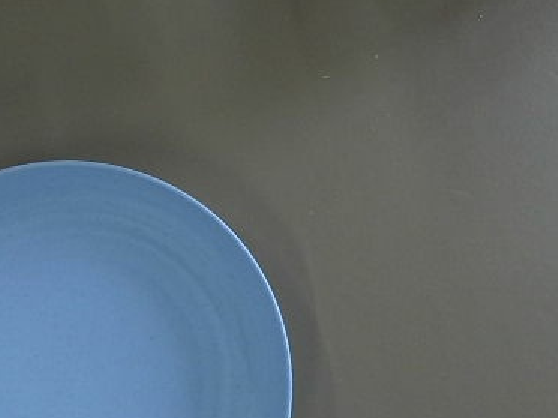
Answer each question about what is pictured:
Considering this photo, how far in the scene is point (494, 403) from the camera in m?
0.373

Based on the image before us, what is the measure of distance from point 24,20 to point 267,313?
219 millimetres

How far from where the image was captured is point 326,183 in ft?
1.289

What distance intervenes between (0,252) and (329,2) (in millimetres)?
233

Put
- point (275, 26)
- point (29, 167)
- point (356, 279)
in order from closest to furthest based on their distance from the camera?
point (29, 167) < point (356, 279) < point (275, 26)

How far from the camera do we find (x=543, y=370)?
378 mm

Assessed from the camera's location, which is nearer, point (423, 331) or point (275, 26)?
point (423, 331)

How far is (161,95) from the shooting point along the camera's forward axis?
39.8 centimetres

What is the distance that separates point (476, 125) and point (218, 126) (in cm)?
14.9

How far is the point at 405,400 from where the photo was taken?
371 mm

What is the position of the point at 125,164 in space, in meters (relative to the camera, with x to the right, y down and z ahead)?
(-0.085, -0.025, 0.389)

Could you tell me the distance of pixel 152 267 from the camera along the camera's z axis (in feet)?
1.220

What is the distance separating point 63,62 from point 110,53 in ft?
0.087

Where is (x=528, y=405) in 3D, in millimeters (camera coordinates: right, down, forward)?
(135, 106, 374)

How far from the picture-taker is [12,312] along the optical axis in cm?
36.5

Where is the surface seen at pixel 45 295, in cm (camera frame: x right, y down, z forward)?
(-12.3, 4.6, 36.8)

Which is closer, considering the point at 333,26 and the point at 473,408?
the point at 473,408

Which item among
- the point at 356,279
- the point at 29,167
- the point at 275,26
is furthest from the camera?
the point at 275,26

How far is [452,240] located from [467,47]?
4.59 inches

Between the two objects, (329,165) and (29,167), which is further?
(329,165)

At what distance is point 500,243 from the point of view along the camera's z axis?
1.284 ft

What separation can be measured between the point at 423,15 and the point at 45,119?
8.92 inches

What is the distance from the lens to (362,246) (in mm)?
387
